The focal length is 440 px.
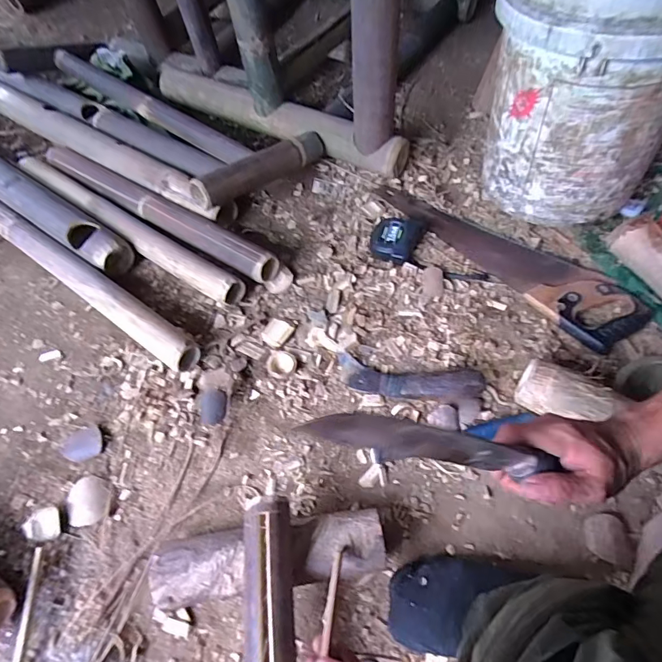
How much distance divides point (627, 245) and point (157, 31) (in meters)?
1.119

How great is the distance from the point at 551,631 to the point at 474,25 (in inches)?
54.88

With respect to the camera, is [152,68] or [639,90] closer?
[639,90]

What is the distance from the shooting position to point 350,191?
2.917 feet

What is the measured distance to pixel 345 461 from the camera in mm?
612

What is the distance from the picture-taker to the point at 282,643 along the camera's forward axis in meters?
0.446

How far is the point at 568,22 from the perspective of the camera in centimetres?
53.2

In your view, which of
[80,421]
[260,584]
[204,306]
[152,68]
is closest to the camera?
[260,584]

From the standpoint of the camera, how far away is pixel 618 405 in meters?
0.551

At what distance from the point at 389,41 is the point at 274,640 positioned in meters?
0.822

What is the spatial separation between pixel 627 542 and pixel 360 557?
32.9 centimetres

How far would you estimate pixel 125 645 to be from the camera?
1.682ft

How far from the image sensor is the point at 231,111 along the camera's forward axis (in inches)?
38.10

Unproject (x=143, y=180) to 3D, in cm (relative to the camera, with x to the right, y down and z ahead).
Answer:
(-37.4, -30.0, 88.1)

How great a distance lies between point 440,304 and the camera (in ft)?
2.401

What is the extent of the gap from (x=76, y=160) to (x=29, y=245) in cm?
23.9

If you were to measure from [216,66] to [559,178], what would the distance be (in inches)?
32.01

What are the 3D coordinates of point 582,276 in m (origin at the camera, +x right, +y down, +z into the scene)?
(0.407, -0.087, 0.715)

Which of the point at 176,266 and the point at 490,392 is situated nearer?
the point at 490,392

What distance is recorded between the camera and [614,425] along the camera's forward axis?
0.383 metres

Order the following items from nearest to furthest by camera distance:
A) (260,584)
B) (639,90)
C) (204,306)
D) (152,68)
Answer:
(260,584) < (639,90) < (204,306) < (152,68)

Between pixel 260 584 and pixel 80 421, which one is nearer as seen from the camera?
pixel 260 584

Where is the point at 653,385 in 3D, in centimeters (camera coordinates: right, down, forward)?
(44.2, 7.5, 60.6)
